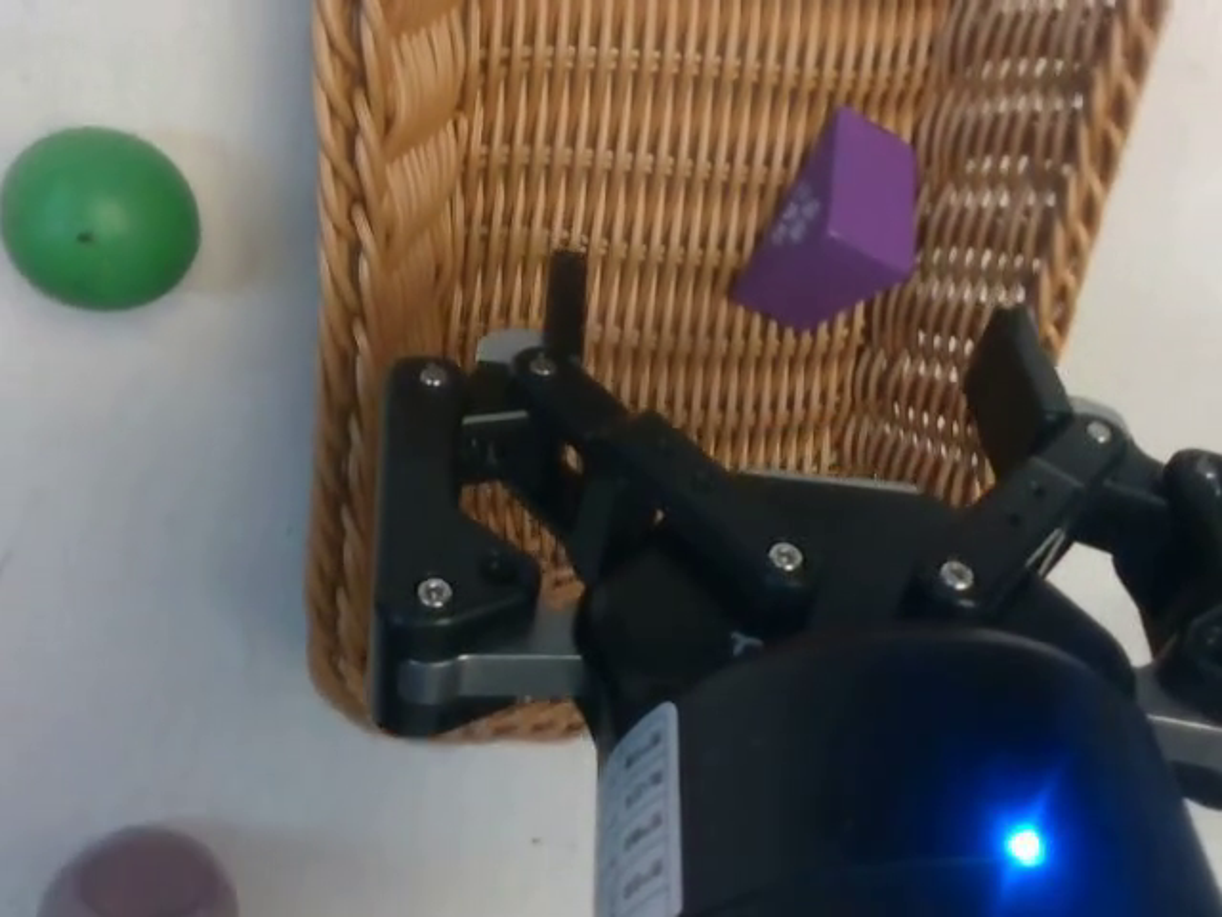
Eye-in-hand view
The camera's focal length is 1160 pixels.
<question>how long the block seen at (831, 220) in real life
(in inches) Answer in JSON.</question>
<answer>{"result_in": 2.4}</answer>
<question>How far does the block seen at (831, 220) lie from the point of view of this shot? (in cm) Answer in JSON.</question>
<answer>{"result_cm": 30.7}</answer>
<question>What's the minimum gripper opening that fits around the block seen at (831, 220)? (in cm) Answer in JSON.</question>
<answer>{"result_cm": 4.0}</answer>
